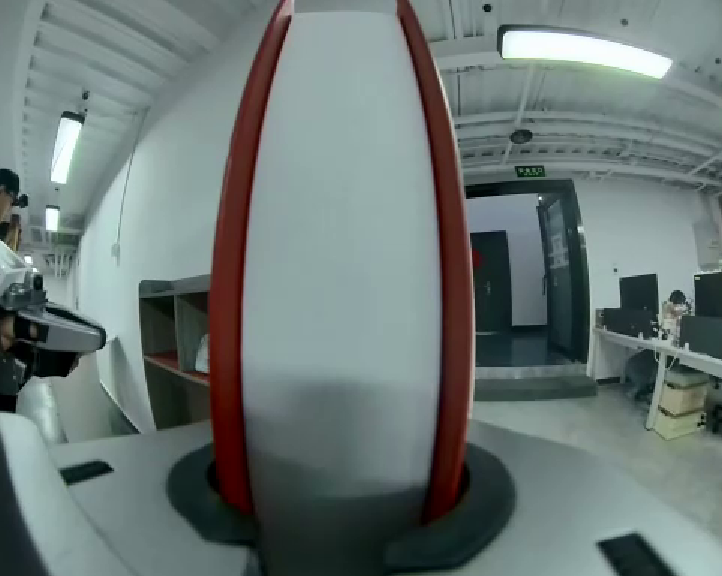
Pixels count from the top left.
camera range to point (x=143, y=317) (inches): 23.1
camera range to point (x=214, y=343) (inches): 2.0
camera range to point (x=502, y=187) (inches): 108.0
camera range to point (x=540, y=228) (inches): 114.1
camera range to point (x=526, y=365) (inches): 104.7
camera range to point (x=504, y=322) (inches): 122.2
